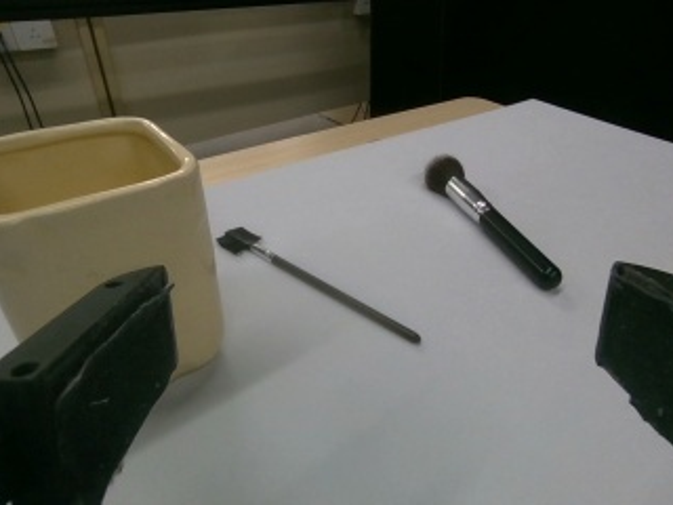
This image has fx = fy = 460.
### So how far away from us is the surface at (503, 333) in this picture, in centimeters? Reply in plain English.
In this image, the depth of the surface at (503, 333) is roughly 25.8 centimeters.

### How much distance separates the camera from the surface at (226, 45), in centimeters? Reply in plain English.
The camera sees the surface at (226, 45) at a depth of 143.9 centimeters.

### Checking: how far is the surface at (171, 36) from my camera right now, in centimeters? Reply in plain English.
In camera coordinates, the surface at (171, 36) has a depth of 133.1 centimeters.

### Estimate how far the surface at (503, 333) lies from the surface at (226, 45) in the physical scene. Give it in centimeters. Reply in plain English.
Between the surface at (226, 45) and the surface at (503, 333), the distance is 144.5 centimeters.

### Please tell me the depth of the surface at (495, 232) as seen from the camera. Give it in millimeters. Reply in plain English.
Measured from the camera, the surface at (495, 232) is 323 millimeters away.

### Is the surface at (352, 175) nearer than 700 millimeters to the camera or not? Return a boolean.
True

